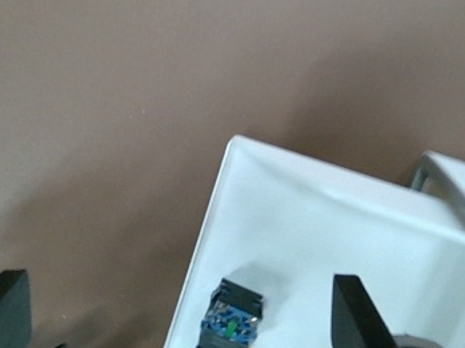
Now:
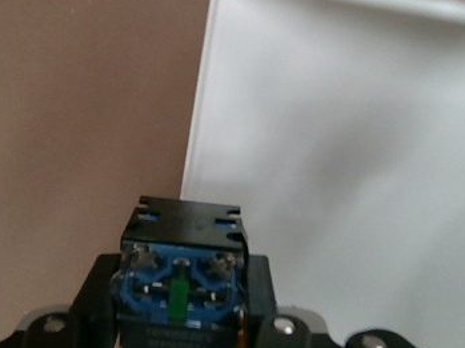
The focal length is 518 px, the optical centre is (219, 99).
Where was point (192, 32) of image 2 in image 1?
[211, 146]
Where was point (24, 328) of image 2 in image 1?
on the gripper
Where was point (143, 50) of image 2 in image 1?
[176, 152]
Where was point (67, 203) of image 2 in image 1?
[108, 246]
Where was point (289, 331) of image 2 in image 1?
on the gripper
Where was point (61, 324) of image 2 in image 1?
on the gripper
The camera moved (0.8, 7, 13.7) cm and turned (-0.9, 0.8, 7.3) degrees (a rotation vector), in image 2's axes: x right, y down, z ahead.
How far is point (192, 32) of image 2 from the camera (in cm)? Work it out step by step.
Same point in image 1: (211, 146)
Lens distortion: small
With the camera's turn undone = (211, 146) rotated by (0.9, -0.8, -7.3) degrees = (209, 139)
Disparity in y = 139 − 32 = 107 px
Pixels from centre = 139 − 99 = 40 px
Depth = (focal length × move down − pixels from centre × move ahead) / disparity = (518 × 7 − 40 × 13.7) / 107 = (3626 − 548) / 107 = 3078 / 107 = 28.8 cm
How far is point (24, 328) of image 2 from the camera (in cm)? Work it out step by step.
Same point in image 1: it moves with the camera, so can't triangulate
Depth ≈ 11.8 cm
